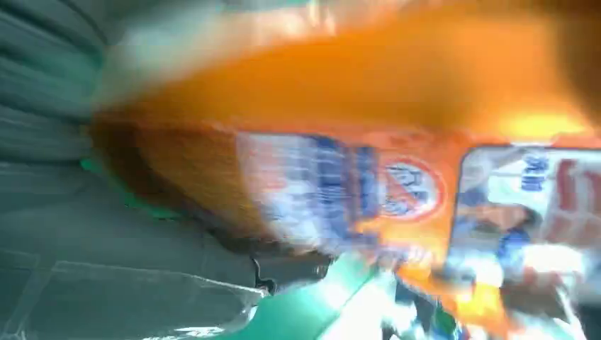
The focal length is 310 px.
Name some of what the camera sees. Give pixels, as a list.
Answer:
- labelled bottle (355, 93)

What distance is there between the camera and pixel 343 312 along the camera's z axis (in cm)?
66.8

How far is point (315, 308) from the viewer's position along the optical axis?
22.48 inches
